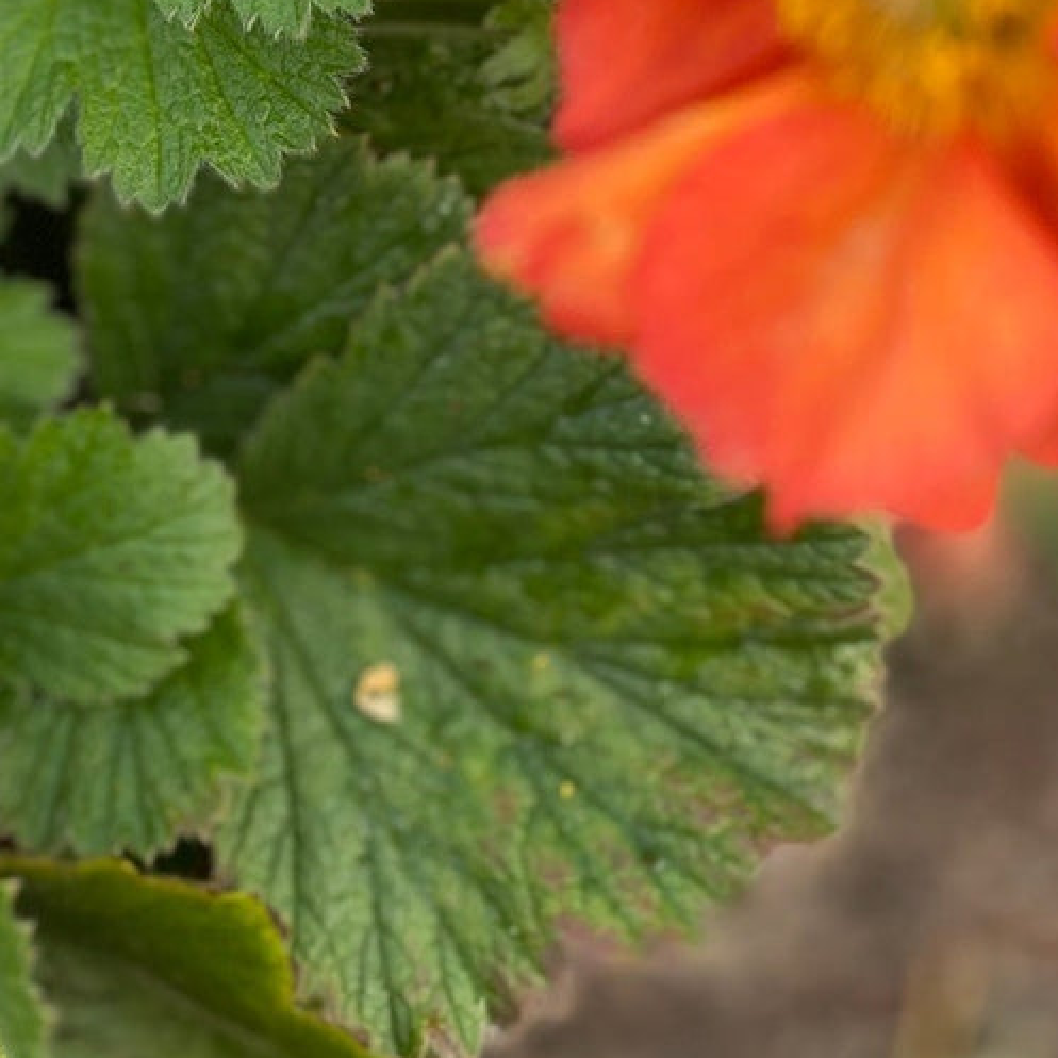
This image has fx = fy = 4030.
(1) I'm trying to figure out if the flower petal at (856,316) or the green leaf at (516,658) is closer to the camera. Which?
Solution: flower petal
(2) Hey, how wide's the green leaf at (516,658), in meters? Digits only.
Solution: 0.040
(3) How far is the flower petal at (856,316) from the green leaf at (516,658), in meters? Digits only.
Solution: 0.063
